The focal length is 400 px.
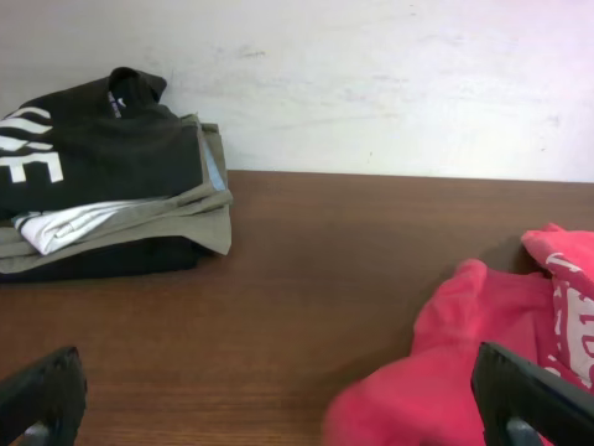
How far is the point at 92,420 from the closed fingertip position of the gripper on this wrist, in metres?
0.23

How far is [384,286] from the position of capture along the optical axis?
1.310 ft

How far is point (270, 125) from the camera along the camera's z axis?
0.60m

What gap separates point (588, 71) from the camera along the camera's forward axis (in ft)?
1.87

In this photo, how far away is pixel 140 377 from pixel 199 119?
0.40 meters

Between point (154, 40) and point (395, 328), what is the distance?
47.3 centimetres

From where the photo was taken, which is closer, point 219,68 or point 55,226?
point 55,226

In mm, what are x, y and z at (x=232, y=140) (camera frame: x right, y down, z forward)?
(-99, -124, 605)

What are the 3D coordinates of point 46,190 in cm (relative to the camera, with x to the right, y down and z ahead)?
(-24.0, -3.1, 37.4)

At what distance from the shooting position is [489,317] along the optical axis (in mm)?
359

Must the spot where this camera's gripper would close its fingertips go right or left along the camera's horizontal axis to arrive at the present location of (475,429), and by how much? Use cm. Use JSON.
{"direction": "right", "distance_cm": 11.4}

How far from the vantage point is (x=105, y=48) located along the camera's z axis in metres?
0.53

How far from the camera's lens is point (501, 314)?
0.36 meters

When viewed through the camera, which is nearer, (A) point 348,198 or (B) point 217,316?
(B) point 217,316

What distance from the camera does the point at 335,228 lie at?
1.617 ft

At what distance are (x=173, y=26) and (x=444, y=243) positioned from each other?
44.2 cm

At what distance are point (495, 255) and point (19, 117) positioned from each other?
1.918 ft

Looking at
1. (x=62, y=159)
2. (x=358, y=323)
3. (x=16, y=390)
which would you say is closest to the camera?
(x=16, y=390)

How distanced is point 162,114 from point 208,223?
0.503 ft

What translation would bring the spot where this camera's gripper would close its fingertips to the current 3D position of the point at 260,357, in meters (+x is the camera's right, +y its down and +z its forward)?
(-0.025, 0.071, 0.219)

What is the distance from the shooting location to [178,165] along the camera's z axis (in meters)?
0.43

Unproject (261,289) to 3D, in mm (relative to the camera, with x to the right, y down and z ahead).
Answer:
(-34, 63, 384)

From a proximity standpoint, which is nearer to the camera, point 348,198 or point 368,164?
point 348,198

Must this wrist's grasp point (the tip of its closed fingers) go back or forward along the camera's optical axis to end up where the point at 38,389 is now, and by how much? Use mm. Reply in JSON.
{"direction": "back", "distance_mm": 19}

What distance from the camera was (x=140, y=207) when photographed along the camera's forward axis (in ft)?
1.32

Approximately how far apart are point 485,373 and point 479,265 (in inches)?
13.19

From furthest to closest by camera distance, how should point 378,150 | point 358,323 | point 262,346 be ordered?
point 378,150
point 358,323
point 262,346
